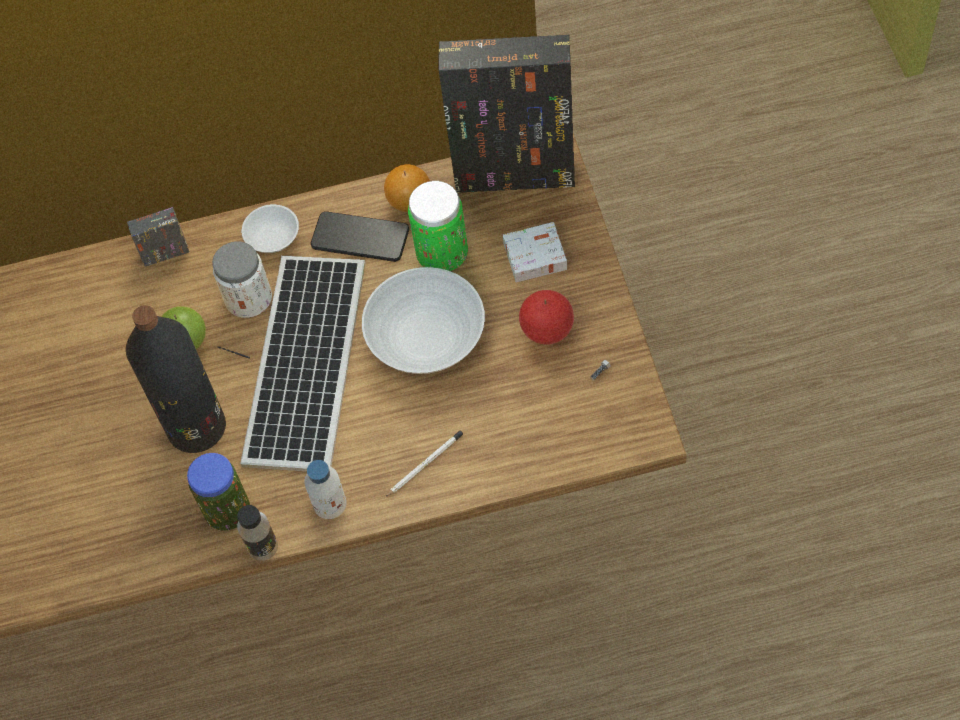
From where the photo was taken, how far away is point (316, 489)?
7.347 ft

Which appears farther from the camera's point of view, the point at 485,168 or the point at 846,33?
the point at 846,33

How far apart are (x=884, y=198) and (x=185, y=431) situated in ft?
5.806

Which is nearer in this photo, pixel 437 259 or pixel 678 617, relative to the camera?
pixel 437 259

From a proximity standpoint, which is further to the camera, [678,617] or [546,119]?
[678,617]

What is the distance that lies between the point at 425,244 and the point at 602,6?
5.057ft

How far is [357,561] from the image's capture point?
313.8 centimetres

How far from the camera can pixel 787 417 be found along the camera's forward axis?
322.7 centimetres

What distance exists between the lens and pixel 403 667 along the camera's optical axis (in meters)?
3.025

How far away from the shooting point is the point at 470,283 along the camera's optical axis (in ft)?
8.171

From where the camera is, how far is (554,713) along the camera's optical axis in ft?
9.718

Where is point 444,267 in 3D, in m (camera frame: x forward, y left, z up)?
(2.485, 0.054, 0.140)

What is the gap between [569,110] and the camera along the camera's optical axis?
7.880 ft

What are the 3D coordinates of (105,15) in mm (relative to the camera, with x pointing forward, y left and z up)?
(2540, 580, 533)

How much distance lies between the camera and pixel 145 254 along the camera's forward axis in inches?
99.29

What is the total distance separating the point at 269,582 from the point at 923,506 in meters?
1.251

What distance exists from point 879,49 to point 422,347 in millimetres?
1714
